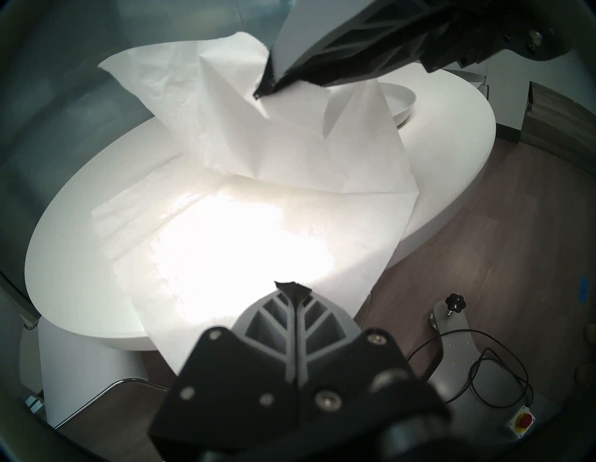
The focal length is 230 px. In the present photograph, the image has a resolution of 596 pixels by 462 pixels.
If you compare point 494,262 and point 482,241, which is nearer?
point 494,262

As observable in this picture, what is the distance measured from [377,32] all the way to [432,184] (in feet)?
0.43

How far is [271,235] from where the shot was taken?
0.524 ft

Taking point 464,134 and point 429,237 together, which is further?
point 464,134

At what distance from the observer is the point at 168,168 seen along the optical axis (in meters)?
0.29

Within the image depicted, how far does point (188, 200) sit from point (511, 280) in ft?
3.68

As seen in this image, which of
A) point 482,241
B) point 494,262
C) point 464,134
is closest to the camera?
point 464,134

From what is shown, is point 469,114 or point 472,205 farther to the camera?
point 472,205

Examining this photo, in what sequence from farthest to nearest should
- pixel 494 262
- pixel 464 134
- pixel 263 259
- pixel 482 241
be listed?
pixel 482 241 > pixel 494 262 > pixel 464 134 > pixel 263 259

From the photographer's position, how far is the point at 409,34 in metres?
0.07

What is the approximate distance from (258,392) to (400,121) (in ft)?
0.88

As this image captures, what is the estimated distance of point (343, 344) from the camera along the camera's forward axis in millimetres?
72

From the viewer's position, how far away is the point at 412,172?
0.581 feet

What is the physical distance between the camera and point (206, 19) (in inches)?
28.12

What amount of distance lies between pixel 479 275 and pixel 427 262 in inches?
8.27

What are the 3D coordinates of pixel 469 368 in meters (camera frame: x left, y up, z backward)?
(-0.499, -0.401, -0.547)

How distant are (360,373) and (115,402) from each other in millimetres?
631

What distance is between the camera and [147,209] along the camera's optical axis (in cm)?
22.7

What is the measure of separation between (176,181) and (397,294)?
85.6cm

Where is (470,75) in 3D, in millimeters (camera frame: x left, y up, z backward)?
(-1170, 1037, -1246)

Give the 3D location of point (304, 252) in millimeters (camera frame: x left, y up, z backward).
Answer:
(-5, -15, -143)

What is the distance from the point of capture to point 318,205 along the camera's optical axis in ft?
0.56

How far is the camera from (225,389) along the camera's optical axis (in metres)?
0.05
